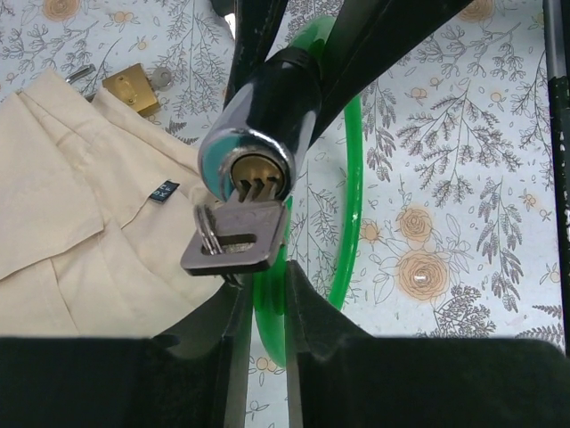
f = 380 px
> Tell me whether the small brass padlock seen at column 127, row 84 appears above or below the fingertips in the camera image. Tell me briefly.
In the camera image, the small brass padlock seen at column 127, row 84 is above the fingertips.
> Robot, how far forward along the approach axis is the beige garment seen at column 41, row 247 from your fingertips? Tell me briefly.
Approx. 72 millimetres.
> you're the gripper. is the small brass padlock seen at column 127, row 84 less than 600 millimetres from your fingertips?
yep
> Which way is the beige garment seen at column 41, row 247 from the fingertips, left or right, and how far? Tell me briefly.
Looks like 160 millimetres left.
